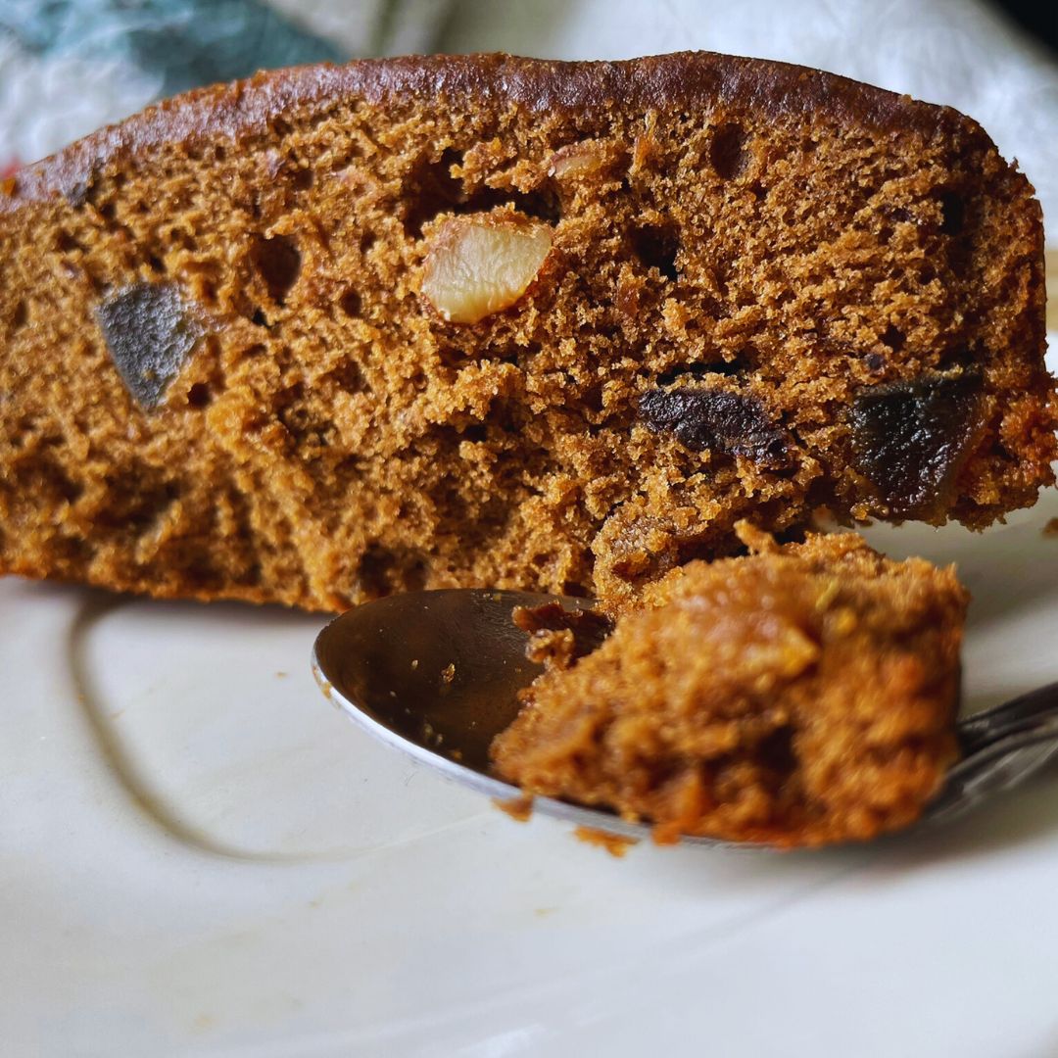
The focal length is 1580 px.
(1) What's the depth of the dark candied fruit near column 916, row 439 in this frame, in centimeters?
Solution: 12.1 cm
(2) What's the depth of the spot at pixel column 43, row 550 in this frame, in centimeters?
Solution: 14.6 cm
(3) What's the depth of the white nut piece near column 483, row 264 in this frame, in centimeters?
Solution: 12.5 cm
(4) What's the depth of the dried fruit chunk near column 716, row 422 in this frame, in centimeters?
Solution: 12.4 cm
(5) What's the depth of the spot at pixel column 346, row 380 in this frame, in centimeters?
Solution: 13.4 cm
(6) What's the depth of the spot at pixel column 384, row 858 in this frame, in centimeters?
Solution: 11.0 cm
